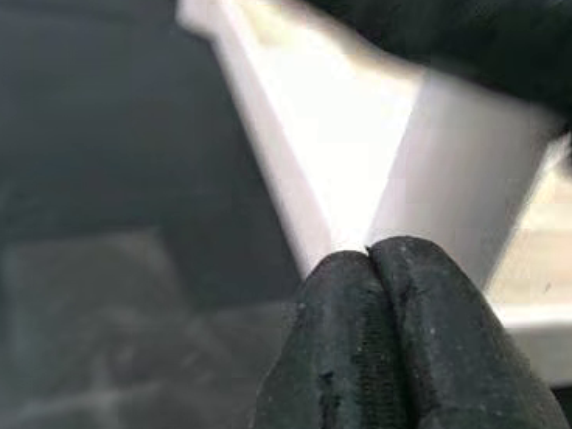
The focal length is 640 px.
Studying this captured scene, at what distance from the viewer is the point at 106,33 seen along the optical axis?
38.0 centimetres

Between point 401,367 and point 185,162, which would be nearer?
point 401,367

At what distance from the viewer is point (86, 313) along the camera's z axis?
20.3 centimetres

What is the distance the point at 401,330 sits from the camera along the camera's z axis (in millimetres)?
71

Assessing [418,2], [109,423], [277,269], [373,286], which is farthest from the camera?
[277,269]

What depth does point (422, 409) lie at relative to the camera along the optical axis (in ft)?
0.200

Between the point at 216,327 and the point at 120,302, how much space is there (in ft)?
0.105

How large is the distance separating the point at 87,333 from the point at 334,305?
0.141 m

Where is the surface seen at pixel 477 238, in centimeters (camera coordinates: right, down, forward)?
(4.2, 0.5, 13.6)

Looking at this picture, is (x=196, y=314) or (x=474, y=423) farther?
(x=196, y=314)

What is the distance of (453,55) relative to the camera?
4.36 inches

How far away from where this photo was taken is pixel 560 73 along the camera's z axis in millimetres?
107

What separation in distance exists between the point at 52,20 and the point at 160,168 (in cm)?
16.2

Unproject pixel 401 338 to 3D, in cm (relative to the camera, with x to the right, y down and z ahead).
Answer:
(1.3, 1.4, 7.0)

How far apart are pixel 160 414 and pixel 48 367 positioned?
34 millimetres

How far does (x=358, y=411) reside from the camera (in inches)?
2.37

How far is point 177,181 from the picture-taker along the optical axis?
272 millimetres

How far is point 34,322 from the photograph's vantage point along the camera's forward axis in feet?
0.642

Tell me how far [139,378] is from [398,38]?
0.407ft

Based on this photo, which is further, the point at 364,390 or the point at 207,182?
the point at 207,182

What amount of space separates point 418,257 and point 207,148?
0.730 feet

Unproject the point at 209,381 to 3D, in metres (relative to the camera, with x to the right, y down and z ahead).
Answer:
(-0.022, 0.049, 0.189)

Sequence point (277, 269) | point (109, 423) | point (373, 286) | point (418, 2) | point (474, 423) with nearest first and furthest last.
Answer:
point (474, 423) → point (373, 286) → point (418, 2) → point (109, 423) → point (277, 269)
